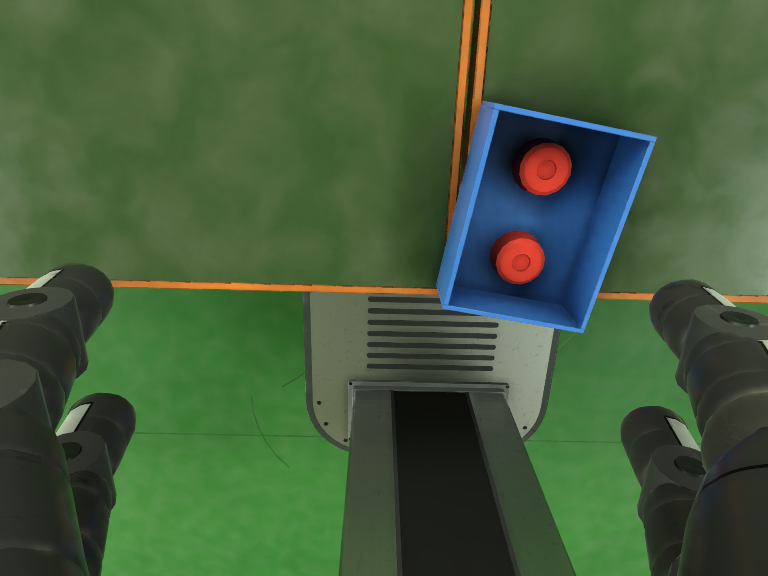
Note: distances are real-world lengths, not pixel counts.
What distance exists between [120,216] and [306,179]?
0.404 feet

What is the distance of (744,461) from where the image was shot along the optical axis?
0.208ft

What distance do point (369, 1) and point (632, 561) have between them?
5.479 feet

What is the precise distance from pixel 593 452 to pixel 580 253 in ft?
3.79

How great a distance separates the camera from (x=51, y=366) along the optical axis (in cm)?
8.6

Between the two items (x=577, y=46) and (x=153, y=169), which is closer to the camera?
(x=577, y=46)

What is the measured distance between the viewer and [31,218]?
1.083 ft

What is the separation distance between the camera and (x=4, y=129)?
0.31 metres

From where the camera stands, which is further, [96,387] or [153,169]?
[96,387]

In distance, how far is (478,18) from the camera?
11.56 inches

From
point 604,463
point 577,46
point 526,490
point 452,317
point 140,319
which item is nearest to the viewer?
point 577,46

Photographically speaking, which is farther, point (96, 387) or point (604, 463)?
point (604, 463)

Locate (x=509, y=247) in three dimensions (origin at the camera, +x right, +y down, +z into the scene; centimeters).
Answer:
(7.8, -2.5, 32.0)

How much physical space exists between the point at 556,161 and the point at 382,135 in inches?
4.10

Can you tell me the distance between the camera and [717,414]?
79 mm

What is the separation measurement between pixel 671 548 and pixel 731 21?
1.024 feet

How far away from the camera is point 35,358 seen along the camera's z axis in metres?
0.08

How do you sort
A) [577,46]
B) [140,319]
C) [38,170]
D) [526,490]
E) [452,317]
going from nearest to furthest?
[577,46] < [38,170] < [526,490] < [452,317] < [140,319]

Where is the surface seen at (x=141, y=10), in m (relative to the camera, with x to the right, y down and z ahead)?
(-0.135, -0.155, 0.287)

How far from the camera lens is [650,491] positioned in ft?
0.38

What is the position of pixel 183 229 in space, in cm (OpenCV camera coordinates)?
(-13.0, -3.8, 33.4)

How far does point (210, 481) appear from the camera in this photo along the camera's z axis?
134.7cm

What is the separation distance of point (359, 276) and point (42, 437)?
0.28m
